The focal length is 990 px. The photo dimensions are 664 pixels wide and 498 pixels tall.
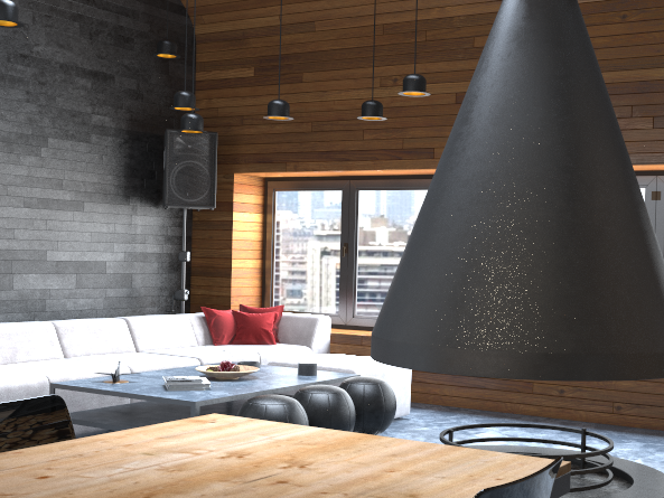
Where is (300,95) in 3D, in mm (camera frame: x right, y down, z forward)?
(-275, -1374, 9009)

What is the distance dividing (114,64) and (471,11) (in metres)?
3.15

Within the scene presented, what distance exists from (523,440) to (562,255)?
1.10 m

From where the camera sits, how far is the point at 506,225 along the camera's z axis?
10.8 feet

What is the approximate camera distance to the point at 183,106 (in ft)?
23.3

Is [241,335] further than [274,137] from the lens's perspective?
No

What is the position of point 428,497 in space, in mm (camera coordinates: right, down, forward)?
(204, 529, 2088)

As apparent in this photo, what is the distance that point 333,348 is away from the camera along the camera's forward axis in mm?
8761

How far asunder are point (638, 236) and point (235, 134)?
21.2 ft

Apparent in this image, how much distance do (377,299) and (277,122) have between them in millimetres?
1855

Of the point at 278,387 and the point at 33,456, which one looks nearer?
the point at 33,456

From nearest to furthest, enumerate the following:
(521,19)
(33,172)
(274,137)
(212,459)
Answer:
1. (212,459)
2. (521,19)
3. (33,172)
4. (274,137)

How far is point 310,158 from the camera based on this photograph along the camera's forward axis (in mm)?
8931

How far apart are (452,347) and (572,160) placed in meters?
0.77

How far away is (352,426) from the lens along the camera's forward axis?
5.73m

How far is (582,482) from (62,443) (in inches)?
78.5

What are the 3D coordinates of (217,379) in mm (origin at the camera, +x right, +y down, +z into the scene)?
(-703, 813, 6209)

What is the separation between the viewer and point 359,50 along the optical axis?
8657 millimetres

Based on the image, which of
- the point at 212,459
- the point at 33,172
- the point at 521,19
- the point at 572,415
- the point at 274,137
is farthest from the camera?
the point at 274,137

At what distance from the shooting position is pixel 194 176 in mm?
9004

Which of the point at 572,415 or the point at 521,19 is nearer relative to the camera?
the point at 521,19

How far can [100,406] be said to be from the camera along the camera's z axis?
657 cm

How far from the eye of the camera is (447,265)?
3362 millimetres
